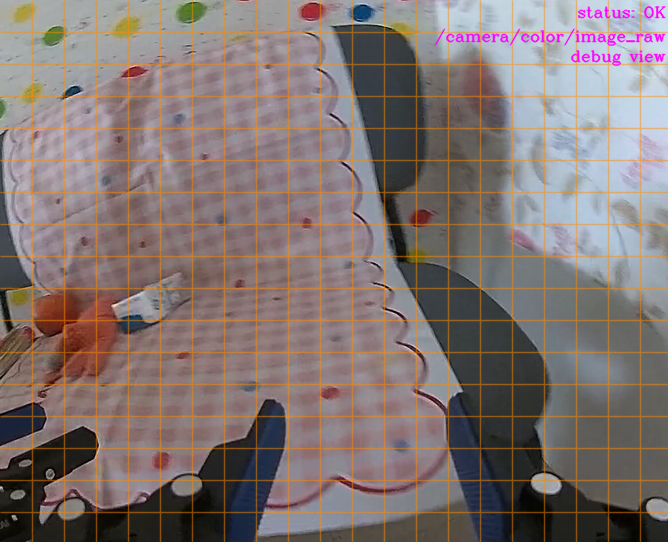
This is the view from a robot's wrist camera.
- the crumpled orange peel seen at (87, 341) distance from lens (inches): 16.5
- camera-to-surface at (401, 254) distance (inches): 22.9
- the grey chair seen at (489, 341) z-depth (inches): 13.2
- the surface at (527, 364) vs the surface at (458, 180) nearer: surface at (527, 364)
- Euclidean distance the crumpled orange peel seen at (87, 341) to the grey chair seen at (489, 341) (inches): 17.6
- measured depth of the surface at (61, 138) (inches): 19.4
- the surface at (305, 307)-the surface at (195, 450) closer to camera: surface at (195, 450)
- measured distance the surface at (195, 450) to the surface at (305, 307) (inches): 9.0
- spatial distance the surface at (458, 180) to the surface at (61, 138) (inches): 29.6
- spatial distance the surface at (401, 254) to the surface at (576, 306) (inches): 11.3
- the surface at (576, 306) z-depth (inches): 21.2
